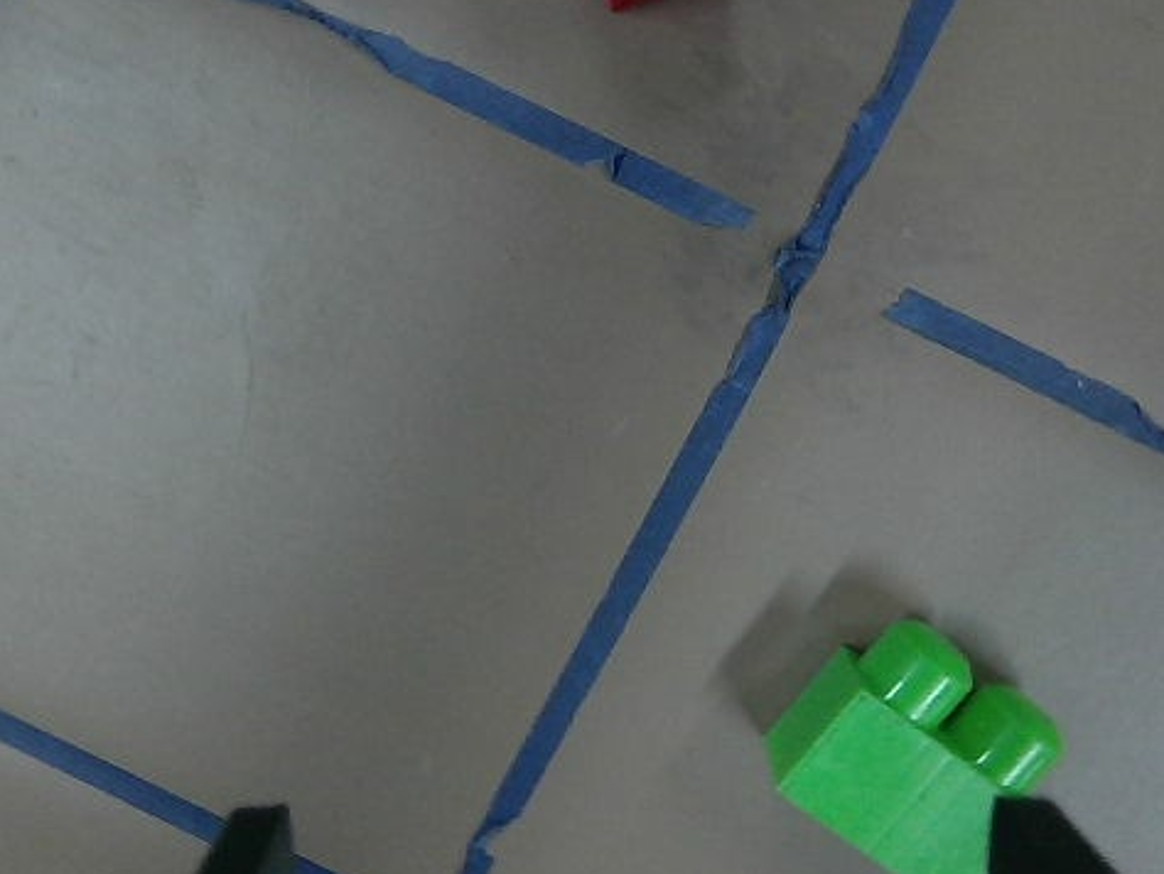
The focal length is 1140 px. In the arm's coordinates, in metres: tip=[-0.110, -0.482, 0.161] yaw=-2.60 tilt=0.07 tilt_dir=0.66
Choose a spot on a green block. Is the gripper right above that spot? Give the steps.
Green block: pixel (897, 754)
Where the gripper would land: (633, 541)
Error right in the image ≈ 0.070 m
Error up in the image ≈ -0.052 m
Image right, in the arm's axes = (cos(yaw), sin(yaw)) = (cos(-2.60), sin(-2.60)) = (-0.857, -0.516)
Image up, in the arm's axes = (-sin(yaw), cos(yaw)) = (0.516, -0.857)
Move = error right × image right + error up × image up = 0.070 × (-0.857, -0.516) + (-0.052) × (0.516, -0.857) = (-0.087, 0.008) m
Goal = tip + move = (-0.110, -0.482) + (-0.087, 0.008) = (-0.197, -0.474) m
Distance to move = √((-0.087)² + 0.008²) = 0.087 m
Lined up (within 0.02 m)? 0.087 ≥ 0.02, so no
